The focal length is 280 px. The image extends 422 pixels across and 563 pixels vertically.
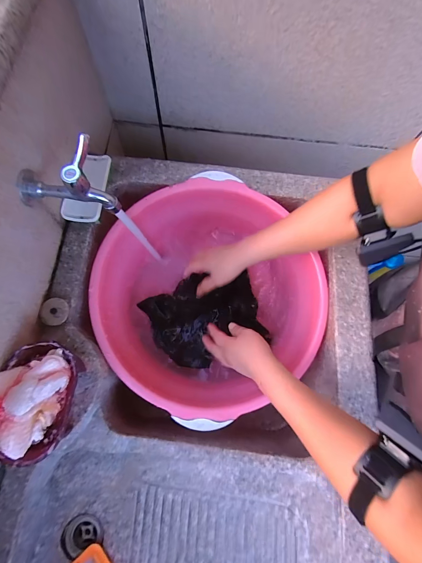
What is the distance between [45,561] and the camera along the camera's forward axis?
17.66 inches

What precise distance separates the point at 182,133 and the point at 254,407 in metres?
0.661

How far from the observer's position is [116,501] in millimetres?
471

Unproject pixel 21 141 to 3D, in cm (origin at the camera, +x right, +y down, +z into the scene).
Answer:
(-25.7, -18.9, 37.9)

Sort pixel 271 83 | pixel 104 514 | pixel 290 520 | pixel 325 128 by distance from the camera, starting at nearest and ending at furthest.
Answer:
pixel 290 520 → pixel 104 514 → pixel 271 83 → pixel 325 128

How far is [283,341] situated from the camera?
0.599 metres

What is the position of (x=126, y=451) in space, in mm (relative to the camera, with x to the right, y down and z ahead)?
(-136, 274, 453)

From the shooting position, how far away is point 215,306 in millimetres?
634

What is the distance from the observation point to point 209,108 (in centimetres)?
64.2

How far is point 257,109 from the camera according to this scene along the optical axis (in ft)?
2.093

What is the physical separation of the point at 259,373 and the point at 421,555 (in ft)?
0.779

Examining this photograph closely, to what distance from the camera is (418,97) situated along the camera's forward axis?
22.64 inches

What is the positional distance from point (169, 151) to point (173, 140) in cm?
4.3

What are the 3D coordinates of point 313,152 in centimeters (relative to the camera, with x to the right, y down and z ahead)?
(27.1, -33.9, 74.1)

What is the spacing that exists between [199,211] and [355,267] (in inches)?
13.10

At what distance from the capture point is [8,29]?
0.325 m

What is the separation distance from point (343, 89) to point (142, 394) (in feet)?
2.324

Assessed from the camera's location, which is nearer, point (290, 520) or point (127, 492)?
point (290, 520)

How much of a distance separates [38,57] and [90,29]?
19.9 cm

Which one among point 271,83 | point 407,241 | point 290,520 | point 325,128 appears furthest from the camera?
point 325,128

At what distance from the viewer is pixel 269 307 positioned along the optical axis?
635mm

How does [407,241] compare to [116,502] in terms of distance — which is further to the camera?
[116,502]
